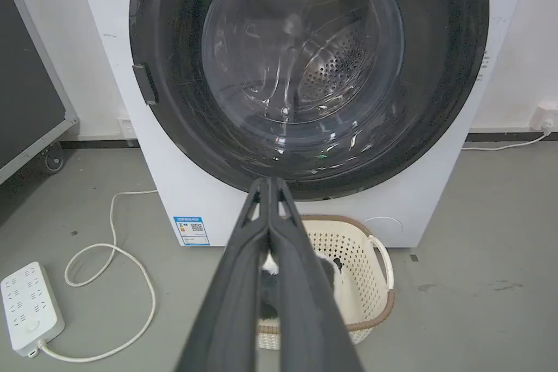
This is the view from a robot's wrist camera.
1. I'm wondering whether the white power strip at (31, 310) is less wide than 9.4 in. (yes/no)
Yes
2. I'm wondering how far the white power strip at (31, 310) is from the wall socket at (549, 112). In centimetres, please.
Approx. 170.3 cm
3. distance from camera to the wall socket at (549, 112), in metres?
Approx. 0.936 m
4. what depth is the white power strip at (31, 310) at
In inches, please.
Approx. 22.6 in
